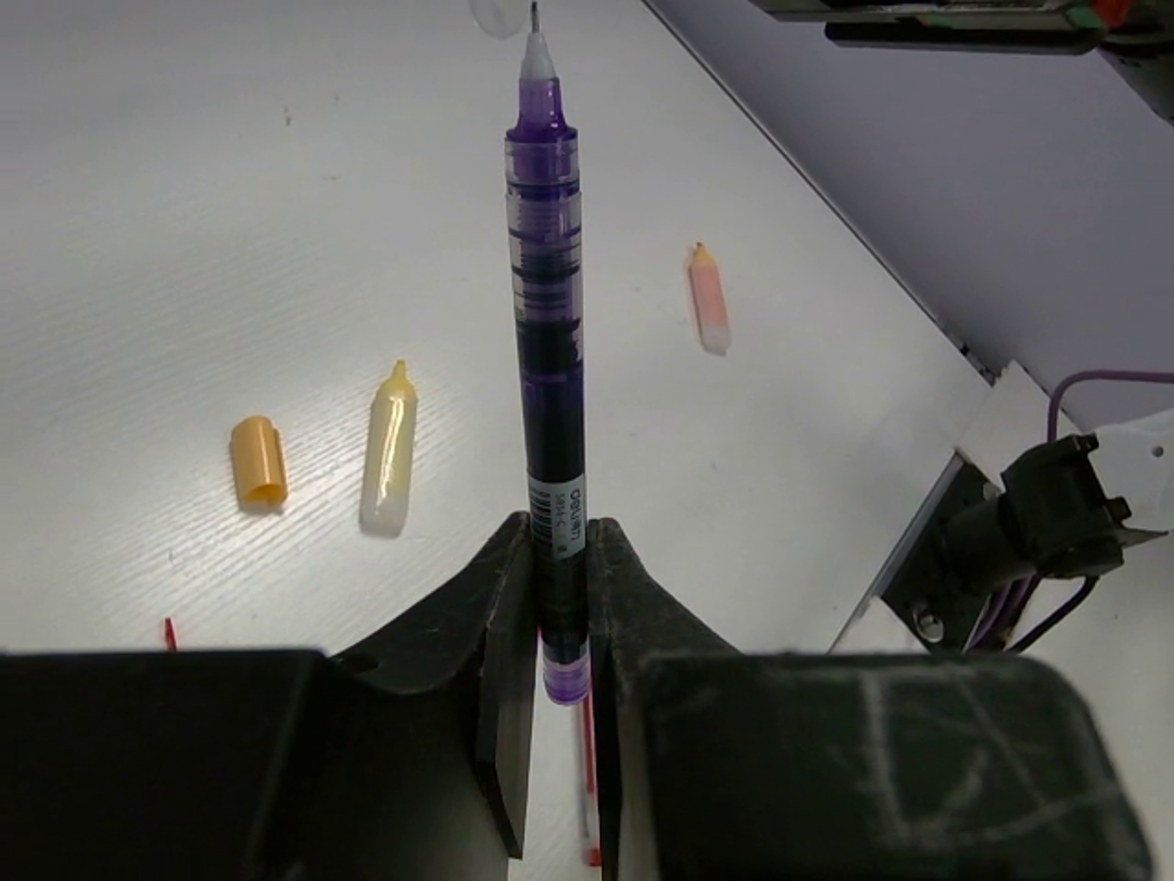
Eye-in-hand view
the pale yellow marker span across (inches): 1
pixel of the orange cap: (255,457)
